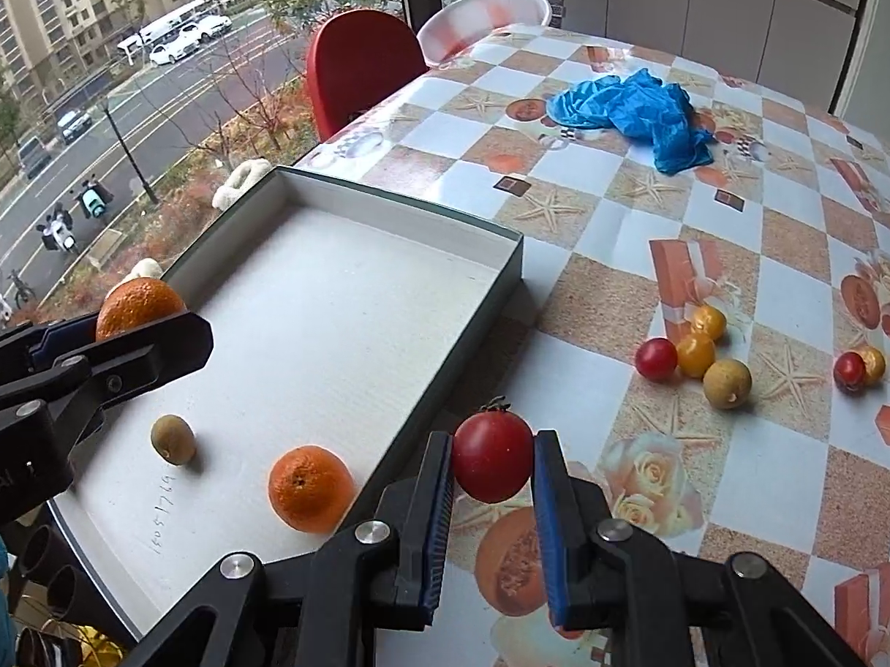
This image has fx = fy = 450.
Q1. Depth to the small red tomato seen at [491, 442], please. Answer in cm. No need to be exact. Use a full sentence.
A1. Relative to the camera, the small red tomato seen at [491, 442] sits at a depth of 11 cm.

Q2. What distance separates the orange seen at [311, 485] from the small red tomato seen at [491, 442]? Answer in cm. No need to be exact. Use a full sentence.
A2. The Euclidean distance from the orange seen at [311, 485] to the small red tomato seen at [491, 442] measures 10 cm.

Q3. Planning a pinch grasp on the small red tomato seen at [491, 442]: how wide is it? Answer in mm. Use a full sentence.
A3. The width across the small red tomato seen at [491, 442] works out to 24 mm.

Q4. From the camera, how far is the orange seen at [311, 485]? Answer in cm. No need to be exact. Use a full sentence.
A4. From the viewpoint of this photo, the orange seen at [311, 485] is 17 cm away.

